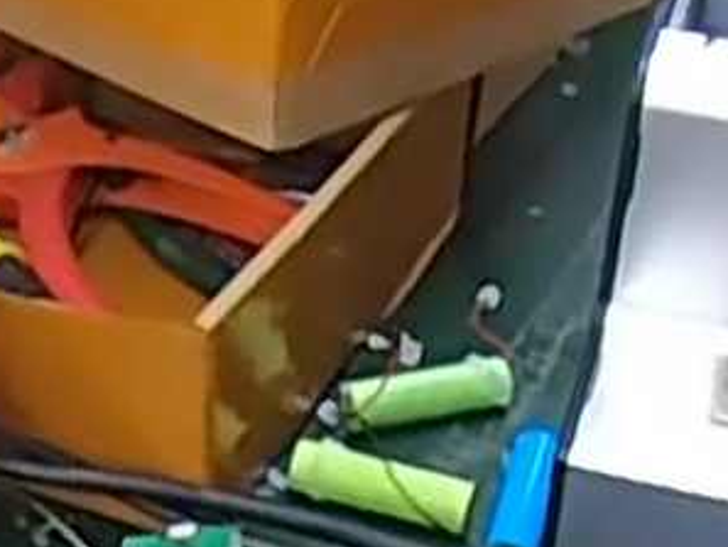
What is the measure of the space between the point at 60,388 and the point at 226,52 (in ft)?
0.34

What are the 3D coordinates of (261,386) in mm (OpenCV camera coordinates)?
(-30, 33, 543)

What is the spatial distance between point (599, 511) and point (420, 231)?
0.22 meters

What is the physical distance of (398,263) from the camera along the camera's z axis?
1.995 feet

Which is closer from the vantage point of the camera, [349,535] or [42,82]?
[349,535]

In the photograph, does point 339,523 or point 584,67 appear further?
point 584,67

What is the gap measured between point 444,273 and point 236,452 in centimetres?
11.2

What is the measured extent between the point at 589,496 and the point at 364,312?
206 millimetres

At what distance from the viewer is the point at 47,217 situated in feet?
1.91

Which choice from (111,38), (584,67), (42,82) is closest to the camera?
(111,38)

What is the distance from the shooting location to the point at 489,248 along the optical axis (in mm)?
616

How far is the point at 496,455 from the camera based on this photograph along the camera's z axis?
1.730 ft

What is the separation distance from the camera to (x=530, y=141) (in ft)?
2.28

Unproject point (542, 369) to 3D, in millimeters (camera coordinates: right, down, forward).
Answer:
(54, 29, 570)

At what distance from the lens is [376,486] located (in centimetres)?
49.6

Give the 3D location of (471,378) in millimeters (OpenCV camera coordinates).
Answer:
(31, 30, 538)

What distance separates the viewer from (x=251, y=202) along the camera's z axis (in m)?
0.58

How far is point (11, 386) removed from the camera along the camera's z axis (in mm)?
481

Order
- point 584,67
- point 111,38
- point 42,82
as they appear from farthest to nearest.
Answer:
point 584,67 > point 42,82 > point 111,38

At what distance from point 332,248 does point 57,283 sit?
0.09 metres

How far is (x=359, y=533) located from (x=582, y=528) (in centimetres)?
8.5

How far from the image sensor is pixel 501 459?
52.4 cm

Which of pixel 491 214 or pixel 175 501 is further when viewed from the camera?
pixel 491 214
